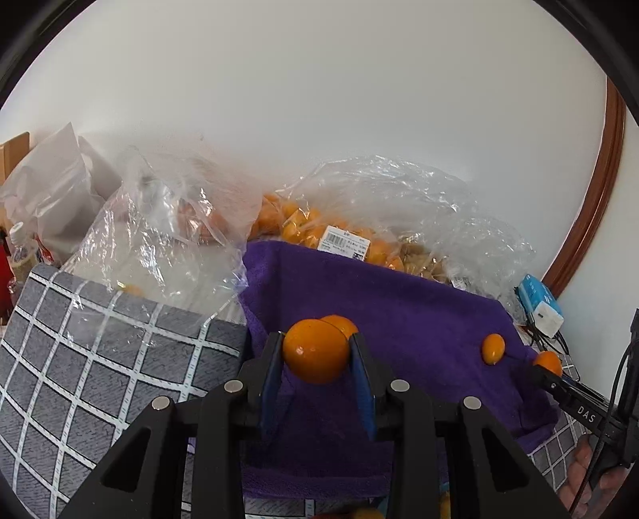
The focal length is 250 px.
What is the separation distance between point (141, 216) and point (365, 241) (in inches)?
9.93

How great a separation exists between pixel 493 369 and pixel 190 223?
1.201 ft

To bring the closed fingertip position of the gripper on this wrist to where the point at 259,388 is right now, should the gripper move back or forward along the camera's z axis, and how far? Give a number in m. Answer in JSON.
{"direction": "back", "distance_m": 0.058}

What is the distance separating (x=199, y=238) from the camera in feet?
0.679

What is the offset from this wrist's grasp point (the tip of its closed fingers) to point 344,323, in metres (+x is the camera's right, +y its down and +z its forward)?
(0.021, 0.000, 0.049)

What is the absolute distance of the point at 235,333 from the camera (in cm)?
18.0

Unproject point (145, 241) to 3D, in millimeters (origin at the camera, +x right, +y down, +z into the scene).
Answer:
(-155, -32, 182)

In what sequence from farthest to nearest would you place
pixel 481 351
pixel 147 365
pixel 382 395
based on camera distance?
1. pixel 481 351
2. pixel 147 365
3. pixel 382 395

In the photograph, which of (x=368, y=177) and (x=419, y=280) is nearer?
(x=419, y=280)

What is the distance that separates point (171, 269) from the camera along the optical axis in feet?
0.607

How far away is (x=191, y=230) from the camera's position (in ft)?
0.675

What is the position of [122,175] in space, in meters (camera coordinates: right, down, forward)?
(-0.364, -0.192, 0.326)

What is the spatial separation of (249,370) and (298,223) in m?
0.240

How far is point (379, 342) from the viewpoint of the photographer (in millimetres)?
215

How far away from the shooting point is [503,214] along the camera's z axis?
0.377m

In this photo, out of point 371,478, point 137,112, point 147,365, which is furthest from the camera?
point 137,112

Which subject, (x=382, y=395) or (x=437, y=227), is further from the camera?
(x=437, y=227)

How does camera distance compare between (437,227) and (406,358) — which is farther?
(437,227)

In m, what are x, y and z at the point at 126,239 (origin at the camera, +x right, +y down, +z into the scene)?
(-0.173, -0.034, 0.174)

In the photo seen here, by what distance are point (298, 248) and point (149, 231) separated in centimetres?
14.8

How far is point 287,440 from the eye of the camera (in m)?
0.127

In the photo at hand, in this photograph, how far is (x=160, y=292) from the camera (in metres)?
0.174

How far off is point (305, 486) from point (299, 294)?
0.542 ft

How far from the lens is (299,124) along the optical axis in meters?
0.306

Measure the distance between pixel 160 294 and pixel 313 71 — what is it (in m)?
0.340

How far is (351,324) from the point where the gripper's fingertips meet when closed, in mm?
58

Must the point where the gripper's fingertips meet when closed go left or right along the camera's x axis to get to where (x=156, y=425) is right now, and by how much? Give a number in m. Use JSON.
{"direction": "left", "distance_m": 0.046}
